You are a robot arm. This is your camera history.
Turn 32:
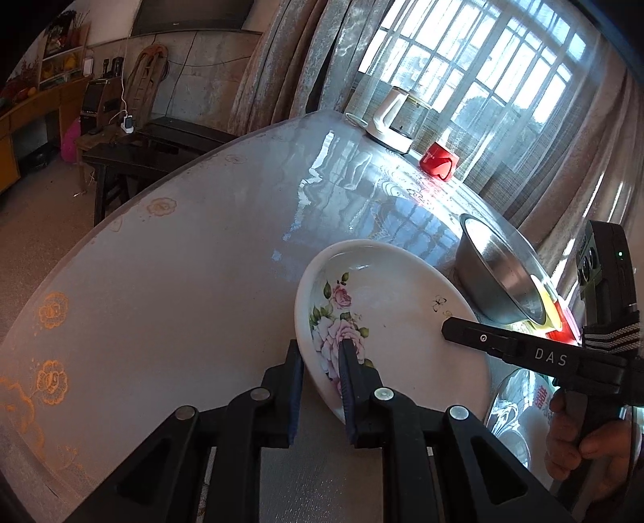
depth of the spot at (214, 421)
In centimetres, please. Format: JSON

{"answer_cm": 6.6}

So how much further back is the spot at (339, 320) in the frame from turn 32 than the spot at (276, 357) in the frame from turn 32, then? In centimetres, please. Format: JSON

{"answer_cm": 2.1}

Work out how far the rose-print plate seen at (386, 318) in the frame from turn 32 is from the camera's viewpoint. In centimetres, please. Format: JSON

{"answer_cm": 17.4}

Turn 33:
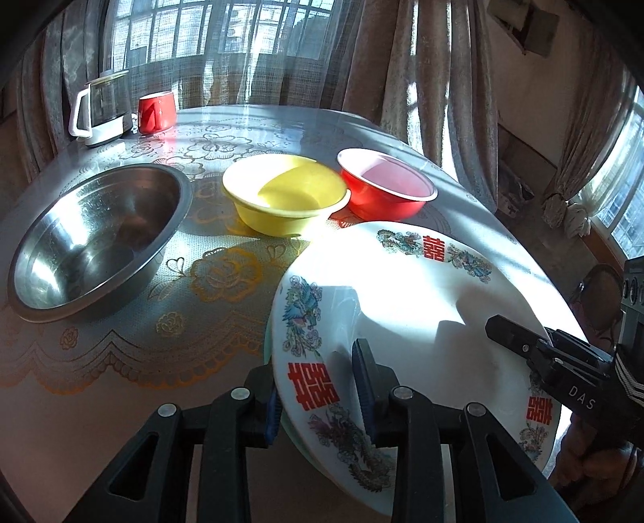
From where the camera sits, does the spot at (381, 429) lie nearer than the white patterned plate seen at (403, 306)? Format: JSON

{"answer": true}

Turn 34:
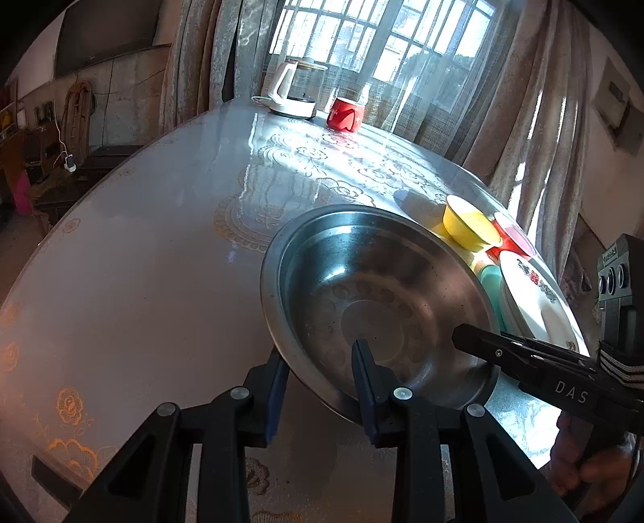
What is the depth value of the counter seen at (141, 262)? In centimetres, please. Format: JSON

{"answer_cm": 16.8}

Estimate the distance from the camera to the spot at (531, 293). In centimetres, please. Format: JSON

{"answer_cm": 26.3}

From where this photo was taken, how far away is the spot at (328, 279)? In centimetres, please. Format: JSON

{"answer_cm": 19.6}

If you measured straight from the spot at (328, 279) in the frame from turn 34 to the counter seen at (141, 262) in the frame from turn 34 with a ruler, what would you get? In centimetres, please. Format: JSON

{"answer_cm": 16.0}

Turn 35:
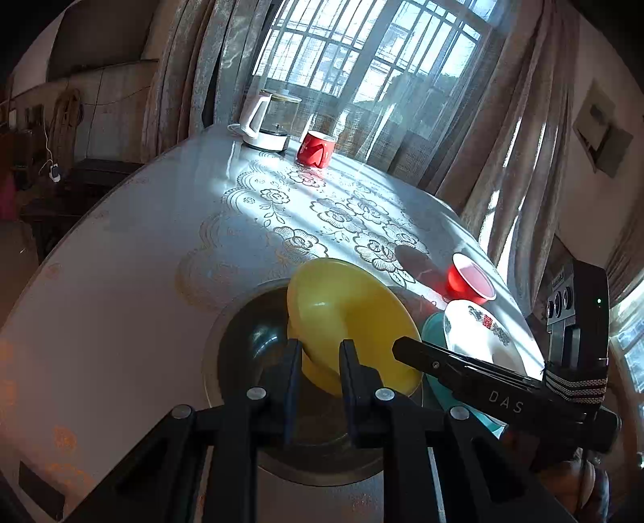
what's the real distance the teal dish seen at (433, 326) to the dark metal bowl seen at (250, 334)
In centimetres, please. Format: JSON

{"answer_cm": 24.2}

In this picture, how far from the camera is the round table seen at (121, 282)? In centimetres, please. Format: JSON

{"answer_cm": 20.5}

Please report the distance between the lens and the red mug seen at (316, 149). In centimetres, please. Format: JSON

{"answer_cm": 56.2}

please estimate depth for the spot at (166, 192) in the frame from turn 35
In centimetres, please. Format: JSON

{"answer_cm": 33.4}

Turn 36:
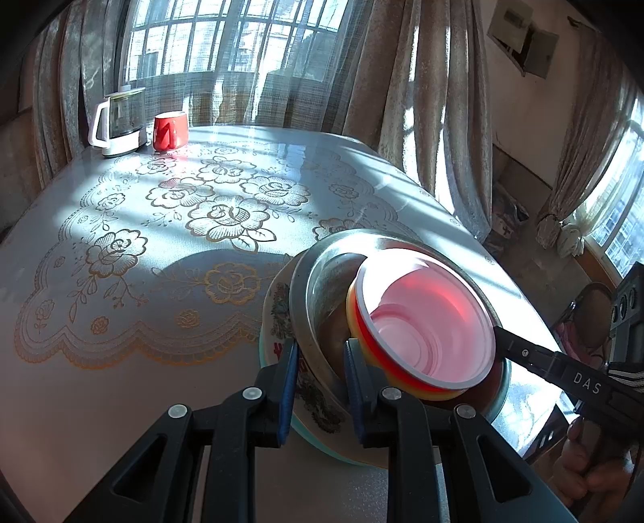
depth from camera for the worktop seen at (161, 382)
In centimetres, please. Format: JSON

{"answer_cm": 14.6}

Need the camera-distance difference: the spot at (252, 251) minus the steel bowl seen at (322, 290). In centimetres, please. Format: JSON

{"answer_cm": 9.7}

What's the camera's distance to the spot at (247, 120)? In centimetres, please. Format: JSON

{"answer_cm": 84.0}

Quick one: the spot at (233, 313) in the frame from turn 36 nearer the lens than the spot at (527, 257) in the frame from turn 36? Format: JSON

{"answer": true}

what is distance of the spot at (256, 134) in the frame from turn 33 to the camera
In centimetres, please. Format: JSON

{"answer_cm": 39.2}

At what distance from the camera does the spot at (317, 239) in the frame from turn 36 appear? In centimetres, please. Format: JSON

{"answer_cm": 30.8}

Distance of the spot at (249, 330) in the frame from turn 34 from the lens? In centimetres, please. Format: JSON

{"answer_cm": 16.2}

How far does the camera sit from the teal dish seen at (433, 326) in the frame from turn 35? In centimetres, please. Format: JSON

{"answer_cm": 31.0}

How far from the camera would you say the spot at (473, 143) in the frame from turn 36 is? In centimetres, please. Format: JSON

{"answer_cm": 96.1}

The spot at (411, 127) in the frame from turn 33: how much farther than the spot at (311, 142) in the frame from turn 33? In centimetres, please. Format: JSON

{"answer_cm": 34.3}

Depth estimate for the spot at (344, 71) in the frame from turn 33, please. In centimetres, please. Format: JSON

{"answer_cm": 72.5}

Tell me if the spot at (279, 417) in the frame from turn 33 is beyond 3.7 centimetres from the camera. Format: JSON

{"answer": true}

